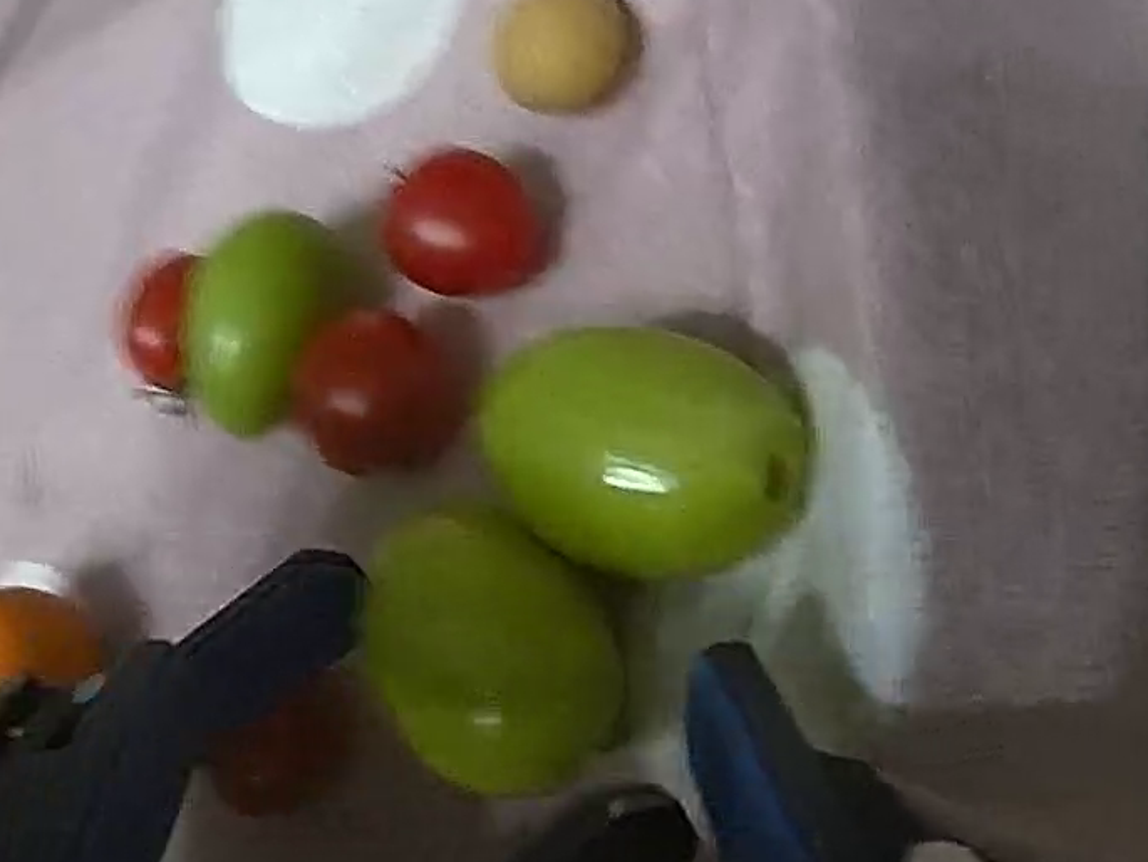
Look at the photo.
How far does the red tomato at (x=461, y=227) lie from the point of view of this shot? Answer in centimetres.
18 centimetres

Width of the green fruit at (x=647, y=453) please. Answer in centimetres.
3 centimetres

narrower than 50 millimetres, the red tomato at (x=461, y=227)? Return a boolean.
true

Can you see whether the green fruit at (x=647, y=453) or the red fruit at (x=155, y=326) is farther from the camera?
the red fruit

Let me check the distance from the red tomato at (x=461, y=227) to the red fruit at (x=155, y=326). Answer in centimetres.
8 centimetres

